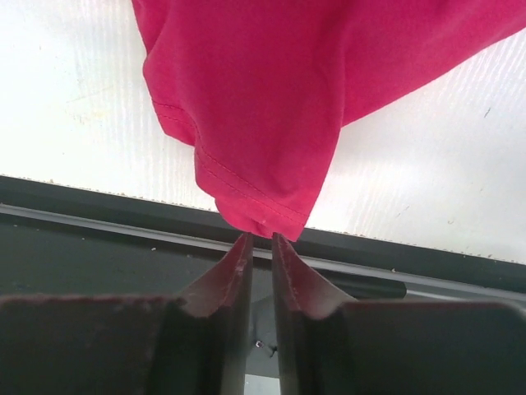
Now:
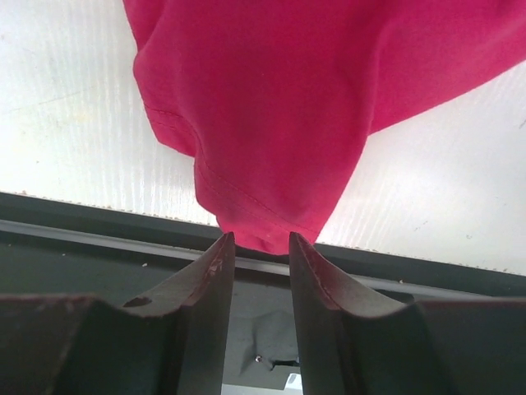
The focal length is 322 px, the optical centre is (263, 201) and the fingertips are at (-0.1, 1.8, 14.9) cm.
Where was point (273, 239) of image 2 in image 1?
[266, 221]
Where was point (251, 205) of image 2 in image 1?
[243, 186]
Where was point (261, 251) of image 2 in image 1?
[257, 234]
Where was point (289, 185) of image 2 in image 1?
[276, 169]
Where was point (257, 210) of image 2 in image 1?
[249, 191]
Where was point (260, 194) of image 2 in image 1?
[251, 176]
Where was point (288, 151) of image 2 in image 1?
[274, 138]
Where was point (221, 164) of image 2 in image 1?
[216, 149]
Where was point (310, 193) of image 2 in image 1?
[295, 177]
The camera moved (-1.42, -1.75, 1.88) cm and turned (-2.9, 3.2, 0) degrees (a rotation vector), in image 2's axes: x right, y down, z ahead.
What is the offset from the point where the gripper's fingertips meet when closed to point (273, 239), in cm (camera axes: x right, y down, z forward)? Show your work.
Match in image 1: (266, 221)
Lens distortion: small
With the camera's turn undone = (266, 221) rotated by (2.9, -3.2, 0) degrees = (248, 205)
Parallax in y = 205 - 239 = -34 px
Pixels from centre = 205 - 201 = 4 px
Depth = (focal length * move down - pixels from centre * move ahead) / parallax = (322 * (-1.75) - 4 * 1.88) / (-34) = (-563.5 - 7.52) / (-34) = -571.02 / (-34) = 16.8 cm
Right of the camera = (x - centre x) * depth / focal length = (273 - 263) * 16.8 / 322 = 0.5 cm
Down from the camera = (y - centre y) * depth / focal length = (239 - 201) * 16.8 / 322 = 2.0 cm
From the fingertips = (right, down, depth) - fingertips = (0.5, 2.0, 16.8) - (-0.1, 1.8, 14.9) = (0.6, 0.2, 1.9) cm
Is that point where the fingertips would close? maybe
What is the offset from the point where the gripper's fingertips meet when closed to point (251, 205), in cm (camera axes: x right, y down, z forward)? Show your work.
Match in image 1: (243, 186)
Lens distortion: small
With the camera's turn undone = (243, 186) rotated by (2.9, -3.2, 0) degrees = (225, 169)
Parallax in y = 169 - 205 = -36 px
Pixels from centre = 169 - 201 = -32 px
Depth = (focal length * move down - pixels from centre * move ahead) / parallax = (322 * (-1.75) - (-32) * 1.88) / (-36) = (-563.5 - (-60.16)) / (-36) = -503.34 / (-36) = 14.0 cm
Right of the camera = (x - centre x) * depth / focal length = (251 - 263) * 14.0 / 322 = -0.5 cm
Down from the camera = (y - centre y) * depth / focal length = (205 - 201) * 14.0 / 322 = 0.2 cm
From the fingertips = (right, down, depth) - fingertips = (-0.5, 0.2, 14.0) - (-0.1, 1.8, 14.9) = (-0.4, -1.6, -0.9) cm
Is that point where the fingertips would close? maybe
